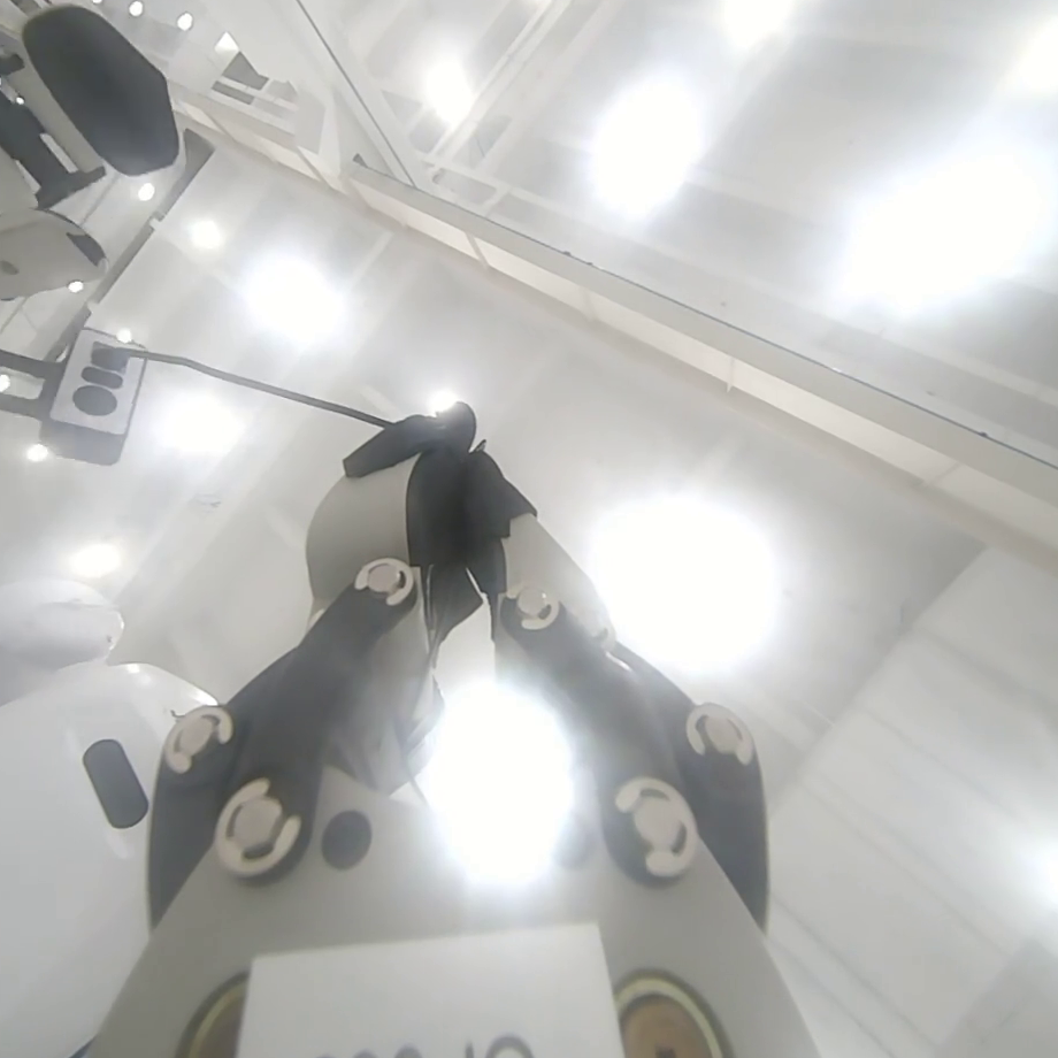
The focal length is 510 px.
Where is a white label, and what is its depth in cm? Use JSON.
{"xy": [521, 1006], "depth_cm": 4.9}
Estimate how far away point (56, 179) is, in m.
0.219
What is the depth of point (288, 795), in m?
0.064
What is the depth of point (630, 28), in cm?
324.1
